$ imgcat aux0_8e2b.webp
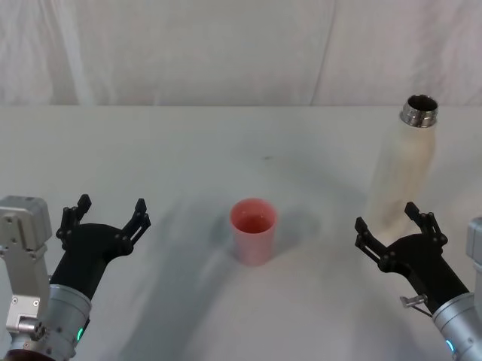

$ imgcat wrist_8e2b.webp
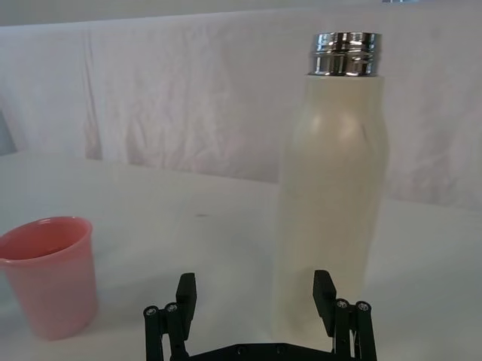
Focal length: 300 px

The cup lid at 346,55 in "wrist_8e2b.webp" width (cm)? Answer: 2.3
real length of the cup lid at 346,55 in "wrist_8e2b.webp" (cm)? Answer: 3.7
